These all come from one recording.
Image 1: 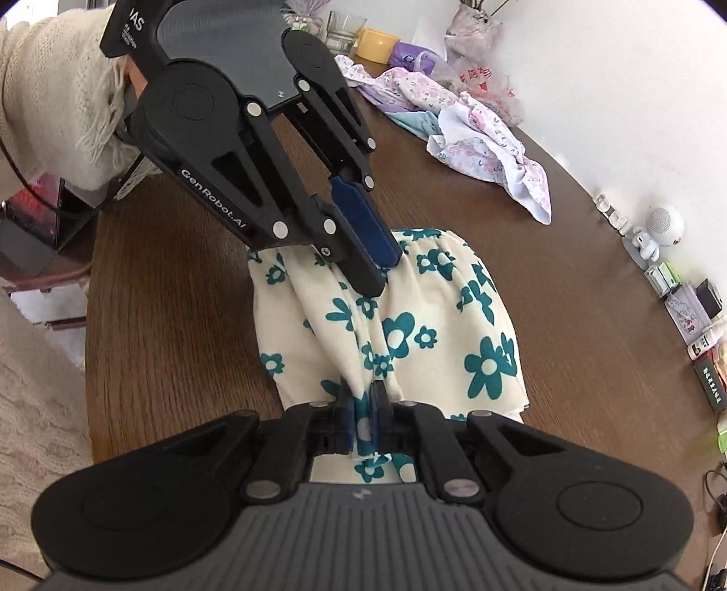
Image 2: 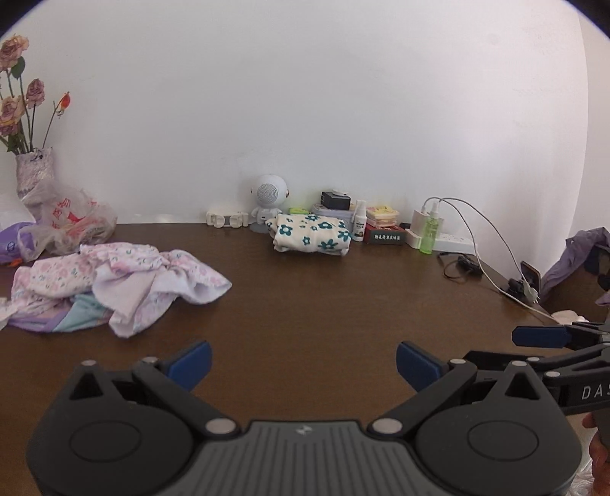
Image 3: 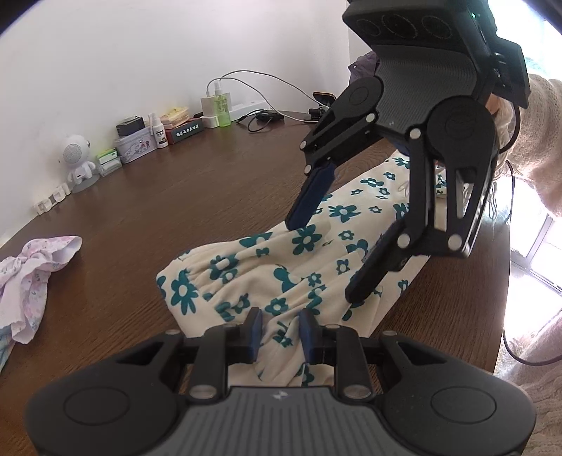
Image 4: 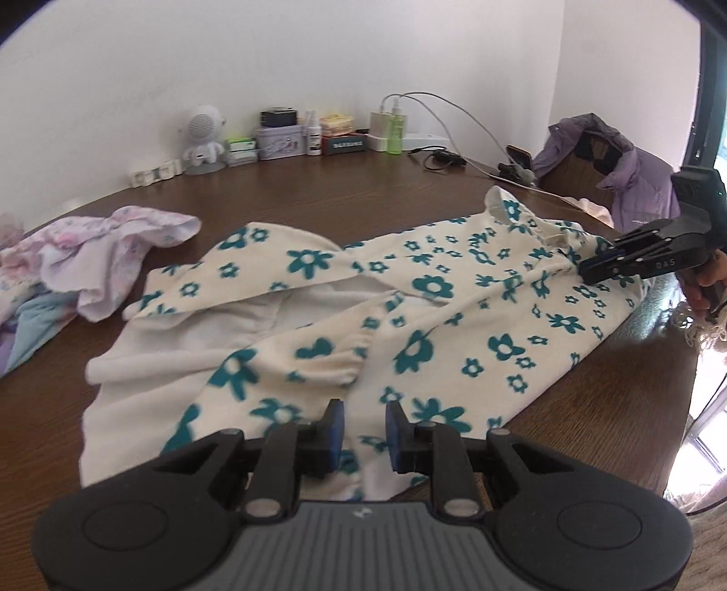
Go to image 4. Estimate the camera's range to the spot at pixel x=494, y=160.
about 102.2 centimeters

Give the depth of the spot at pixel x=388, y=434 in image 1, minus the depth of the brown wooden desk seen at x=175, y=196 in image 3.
-25.1 centimeters

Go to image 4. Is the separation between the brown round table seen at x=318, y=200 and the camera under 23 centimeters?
no

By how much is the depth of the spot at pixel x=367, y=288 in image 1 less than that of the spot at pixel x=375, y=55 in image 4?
41.9 centimeters

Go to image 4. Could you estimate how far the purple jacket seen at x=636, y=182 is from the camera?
about 62.7 centimeters

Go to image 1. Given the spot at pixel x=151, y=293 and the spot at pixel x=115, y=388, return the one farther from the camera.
the spot at pixel x=151, y=293

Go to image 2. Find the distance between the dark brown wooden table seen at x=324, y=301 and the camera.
about 40.0 centimeters

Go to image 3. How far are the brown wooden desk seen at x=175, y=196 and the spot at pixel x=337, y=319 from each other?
about 29.4 centimeters

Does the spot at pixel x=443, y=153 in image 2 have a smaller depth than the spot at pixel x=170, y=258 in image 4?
no

